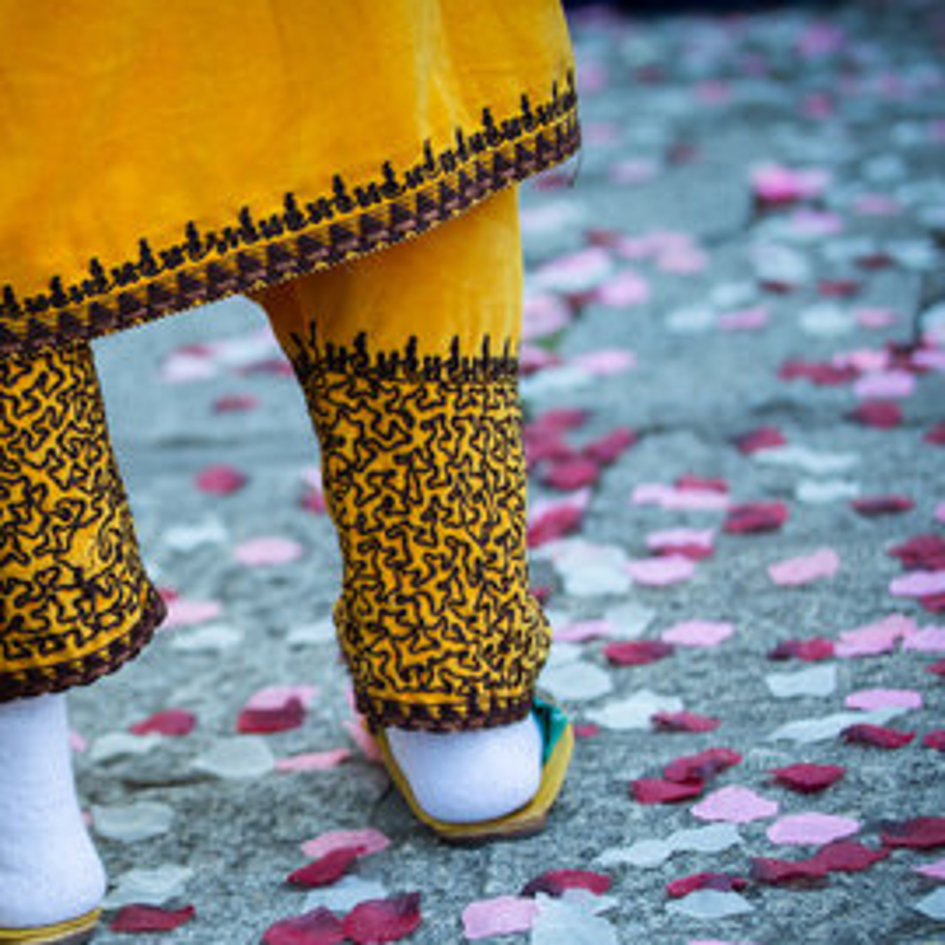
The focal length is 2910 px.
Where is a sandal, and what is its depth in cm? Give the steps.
Pixel: (516, 817)
Edges: (418, 820), (572, 754)
Size in pixels = √((572 − 418)² + (820 − 754)²) = 168 px
Real size ≈ 9.4 cm
Distance from the camera = focal length × real size ÷ size in pixels = 2910 × 9.4 ÷ 168 = 162.8 cm
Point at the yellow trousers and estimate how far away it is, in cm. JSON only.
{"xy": [383, 484], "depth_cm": 154.6}
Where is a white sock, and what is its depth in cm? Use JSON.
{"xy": [15, 827], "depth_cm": 155.0}
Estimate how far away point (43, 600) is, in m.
1.480
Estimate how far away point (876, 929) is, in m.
1.466
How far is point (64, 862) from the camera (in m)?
1.558
